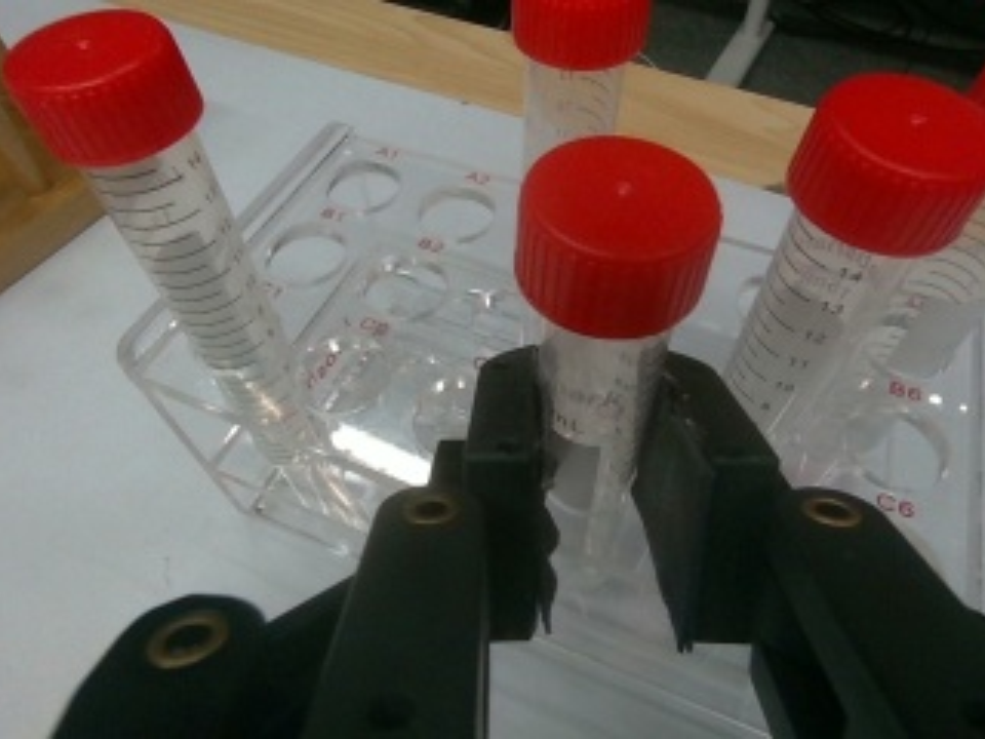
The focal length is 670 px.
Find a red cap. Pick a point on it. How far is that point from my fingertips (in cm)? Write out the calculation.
Where the fingertips would meet: pixel (578, 407), depth ≈ 11.2 cm
Red cap: pixel (96, 75), depth ≈ 8.1 cm
Ahead = object depth − fingertip depth = 8.1 − 11.2 = -3.1 cm
Right of the fingertips ≈ -6.1 cm
Down from the fingertips ≈ -4.2 cm
Distance = √(ahead² + right² + down²) = √((-3.1)² + (-6.1)² + (-4.2)²) = 8.0 cm
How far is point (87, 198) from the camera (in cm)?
24.3
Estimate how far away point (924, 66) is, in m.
1.430
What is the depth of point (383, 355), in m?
0.128
